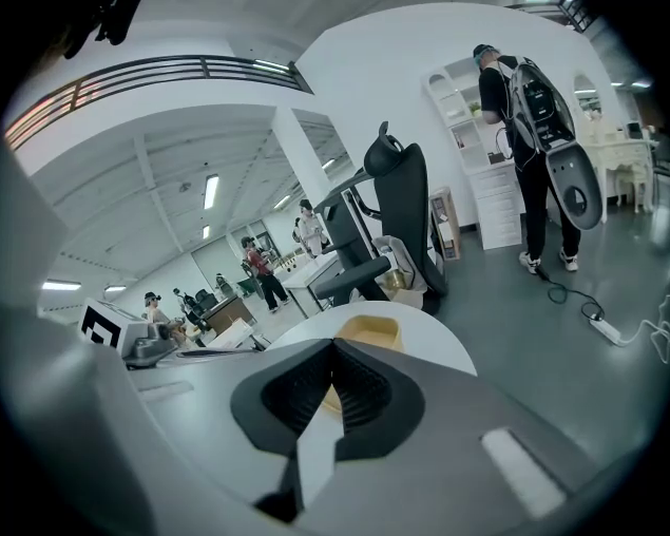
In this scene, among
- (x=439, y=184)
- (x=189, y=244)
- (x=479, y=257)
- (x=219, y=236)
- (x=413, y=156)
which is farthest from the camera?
(x=219, y=236)

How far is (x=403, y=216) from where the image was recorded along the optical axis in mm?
629

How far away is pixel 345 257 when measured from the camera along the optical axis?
3.495 feet

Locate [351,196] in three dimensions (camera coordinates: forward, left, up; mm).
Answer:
(991, -112, 469)

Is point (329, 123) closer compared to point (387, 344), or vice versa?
point (387, 344)

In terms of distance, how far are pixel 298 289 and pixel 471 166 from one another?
2250 mm

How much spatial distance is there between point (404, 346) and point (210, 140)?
2.798 meters

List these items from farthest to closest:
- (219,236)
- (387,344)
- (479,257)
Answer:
(219,236)
(479,257)
(387,344)

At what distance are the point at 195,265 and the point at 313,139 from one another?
16.725ft

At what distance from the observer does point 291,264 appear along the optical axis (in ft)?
13.531

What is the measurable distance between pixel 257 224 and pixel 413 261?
5253 millimetres

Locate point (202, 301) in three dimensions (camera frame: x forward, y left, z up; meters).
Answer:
(2.819, 2.852, -0.735)

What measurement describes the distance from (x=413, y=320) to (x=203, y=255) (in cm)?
605.3

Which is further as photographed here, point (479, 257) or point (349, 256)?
point (479, 257)

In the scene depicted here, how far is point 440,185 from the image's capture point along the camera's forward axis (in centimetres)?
160.6

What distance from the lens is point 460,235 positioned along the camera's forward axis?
1.716m

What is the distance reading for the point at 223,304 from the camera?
2.710 m

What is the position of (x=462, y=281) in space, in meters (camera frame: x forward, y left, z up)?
(1.114, -1.054, -0.116)

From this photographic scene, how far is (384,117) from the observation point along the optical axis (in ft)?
4.870

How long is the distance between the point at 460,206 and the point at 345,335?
2.200m

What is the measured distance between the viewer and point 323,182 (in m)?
1.621

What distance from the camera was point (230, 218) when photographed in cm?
431.7

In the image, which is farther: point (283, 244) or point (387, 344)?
point (283, 244)
